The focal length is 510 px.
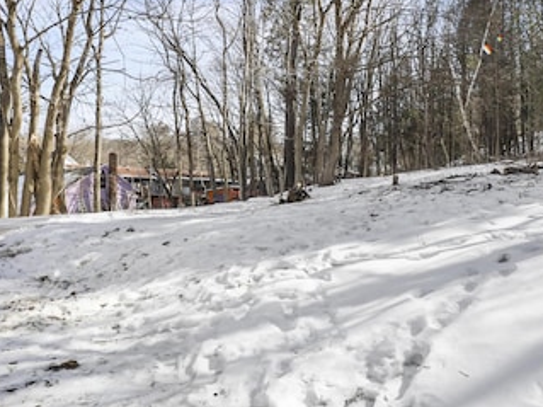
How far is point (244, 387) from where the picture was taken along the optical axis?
2.71 metres

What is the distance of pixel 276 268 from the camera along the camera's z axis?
14.6ft

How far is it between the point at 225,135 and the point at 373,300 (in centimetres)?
1984

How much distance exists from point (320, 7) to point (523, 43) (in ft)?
43.5

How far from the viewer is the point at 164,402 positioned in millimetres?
2729

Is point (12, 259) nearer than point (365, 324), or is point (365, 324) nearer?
point (365, 324)

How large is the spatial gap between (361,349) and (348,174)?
2462 centimetres

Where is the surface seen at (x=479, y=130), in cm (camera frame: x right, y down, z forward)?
(1064, -374, 2459)

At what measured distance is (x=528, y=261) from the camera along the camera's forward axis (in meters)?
3.21

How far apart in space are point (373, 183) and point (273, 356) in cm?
847

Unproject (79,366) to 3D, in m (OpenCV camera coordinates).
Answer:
(-1.11, 0.96, 3.30)

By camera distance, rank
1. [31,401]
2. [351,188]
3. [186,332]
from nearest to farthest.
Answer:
[31,401]
[186,332]
[351,188]

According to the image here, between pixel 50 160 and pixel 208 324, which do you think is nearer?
pixel 208 324

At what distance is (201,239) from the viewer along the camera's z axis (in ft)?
19.9

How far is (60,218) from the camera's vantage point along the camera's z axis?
9.12 meters

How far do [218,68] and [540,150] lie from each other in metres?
17.7

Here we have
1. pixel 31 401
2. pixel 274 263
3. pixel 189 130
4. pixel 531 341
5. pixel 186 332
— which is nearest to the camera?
pixel 531 341

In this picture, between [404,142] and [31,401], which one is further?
[404,142]

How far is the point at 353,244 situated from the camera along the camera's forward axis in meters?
4.73

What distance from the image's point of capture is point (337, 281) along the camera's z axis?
3781 millimetres

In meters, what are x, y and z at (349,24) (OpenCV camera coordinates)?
(1.97, -4.45, 12.27)

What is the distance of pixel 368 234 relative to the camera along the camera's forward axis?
5014mm

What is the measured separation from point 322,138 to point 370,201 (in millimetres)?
7313
